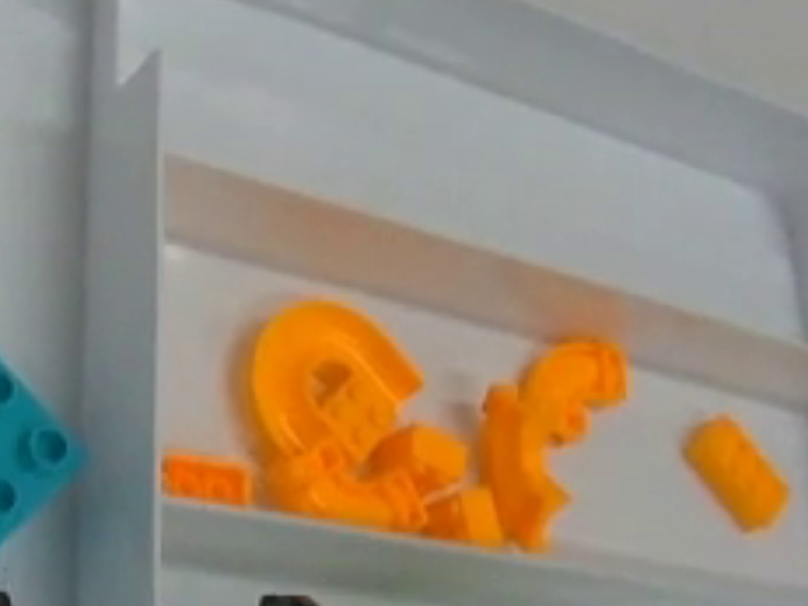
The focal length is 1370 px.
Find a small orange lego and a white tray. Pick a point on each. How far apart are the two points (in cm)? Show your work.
Small orange lego: pixel (732, 464), depth ≈ 39.6 cm
White tray: pixel (124, 96), depth ≈ 31.4 cm
Offset in the image plane ≈ 19.1 cm
Depth offset = 39.6 − 31.4 = 8.2 cm
Straight-line distance = √(offset in the image plane² + depth offset²) = √(19.1² + 8.2²) = 20.8 cm
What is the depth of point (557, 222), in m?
0.403
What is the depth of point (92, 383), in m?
0.301
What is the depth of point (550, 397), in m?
0.370
